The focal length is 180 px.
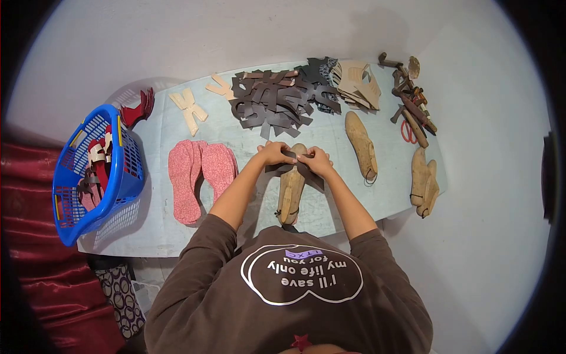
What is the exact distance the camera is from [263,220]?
1.845 feet

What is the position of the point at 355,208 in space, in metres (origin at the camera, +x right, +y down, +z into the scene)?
(0.176, 0.068, 0.384)

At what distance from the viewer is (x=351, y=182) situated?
0.590 meters

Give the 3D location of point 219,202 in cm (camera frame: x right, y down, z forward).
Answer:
(-12.4, 5.3, 37.0)

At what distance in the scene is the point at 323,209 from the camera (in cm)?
57.0

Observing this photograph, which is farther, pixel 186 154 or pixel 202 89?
pixel 202 89

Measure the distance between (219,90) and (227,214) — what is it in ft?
1.642

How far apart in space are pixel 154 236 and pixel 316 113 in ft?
2.446

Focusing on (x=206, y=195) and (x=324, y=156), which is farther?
(x=206, y=195)

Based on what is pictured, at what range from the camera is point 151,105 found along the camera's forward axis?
58.3 centimetres

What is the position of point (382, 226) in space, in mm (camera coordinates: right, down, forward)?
(875, 407, 1302)

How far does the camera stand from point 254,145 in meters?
0.595

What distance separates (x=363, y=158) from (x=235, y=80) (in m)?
0.559

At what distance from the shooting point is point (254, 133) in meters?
0.604

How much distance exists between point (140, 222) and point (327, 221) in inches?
27.00

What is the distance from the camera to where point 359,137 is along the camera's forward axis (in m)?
0.557

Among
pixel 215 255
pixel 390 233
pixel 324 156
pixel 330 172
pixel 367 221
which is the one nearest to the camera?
pixel 215 255

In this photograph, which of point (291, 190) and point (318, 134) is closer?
point (291, 190)

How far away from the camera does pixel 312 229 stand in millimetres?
555

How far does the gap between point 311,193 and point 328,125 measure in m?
0.251

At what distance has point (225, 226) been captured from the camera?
333 millimetres

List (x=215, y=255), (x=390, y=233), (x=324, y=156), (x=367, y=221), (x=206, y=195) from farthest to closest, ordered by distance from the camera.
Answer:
(x=390, y=233)
(x=206, y=195)
(x=324, y=156)
(x=367, y=221)
(x=215, y=255)

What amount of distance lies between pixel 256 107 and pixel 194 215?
410mm
